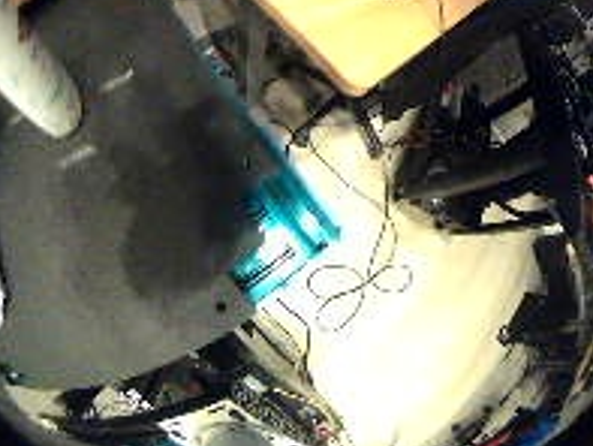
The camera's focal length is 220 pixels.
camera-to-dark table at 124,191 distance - 18.1 centimetres
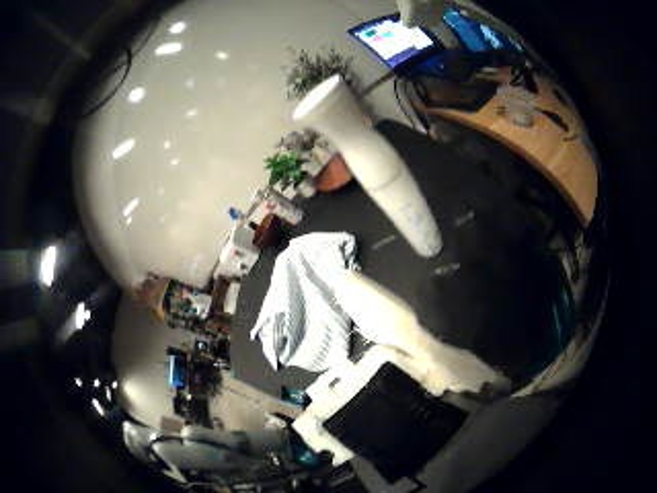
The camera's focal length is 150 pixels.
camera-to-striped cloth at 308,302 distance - 36.3 centimetres
